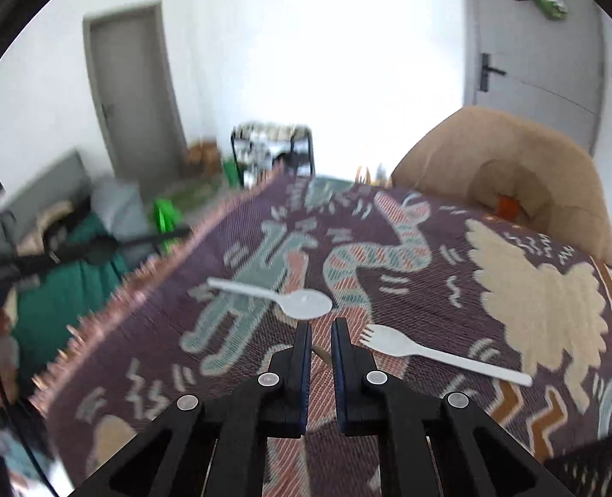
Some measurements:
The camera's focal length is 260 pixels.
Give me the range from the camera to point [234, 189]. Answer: 2226 millimeters
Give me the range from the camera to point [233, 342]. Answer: 242 millimeters
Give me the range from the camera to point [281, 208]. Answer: 426 millimeters
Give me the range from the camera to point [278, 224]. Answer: 392 millimeters
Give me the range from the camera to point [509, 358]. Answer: 183 millimeters
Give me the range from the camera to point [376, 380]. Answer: 73 millimeters
